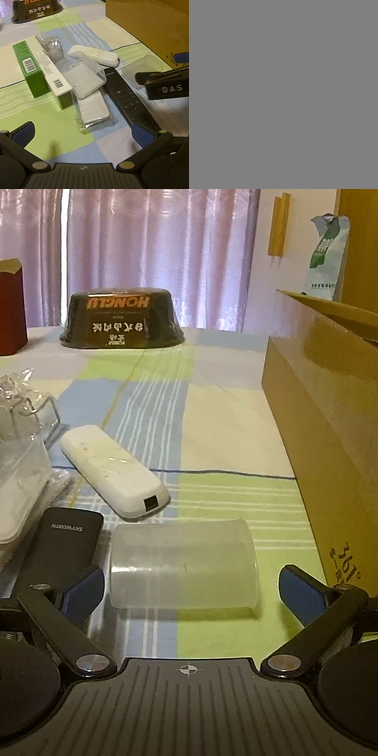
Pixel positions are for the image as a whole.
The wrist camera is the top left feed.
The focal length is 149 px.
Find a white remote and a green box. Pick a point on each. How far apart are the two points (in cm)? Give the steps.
White remote: at (95, 55), depth: about 30.6 cm
Green box: at (29, 67), depth: about 22.8 cm
Offset across the image: about 11.7 cm
Depth offset = 30.6 - 22.8 = 7.8 cm
Total distance = sqrt(offset across the image^2 + depth offset^2) = sqrt(11.7^2 + 7.8^2) = 14.1 cm
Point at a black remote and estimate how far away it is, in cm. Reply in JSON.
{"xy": [129, 99], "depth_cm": 22.8}
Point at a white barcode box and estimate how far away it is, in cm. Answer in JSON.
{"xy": [53, 75], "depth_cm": 23.7}
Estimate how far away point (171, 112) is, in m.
0.22
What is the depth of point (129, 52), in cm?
33.7
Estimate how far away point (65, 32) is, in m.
0.40
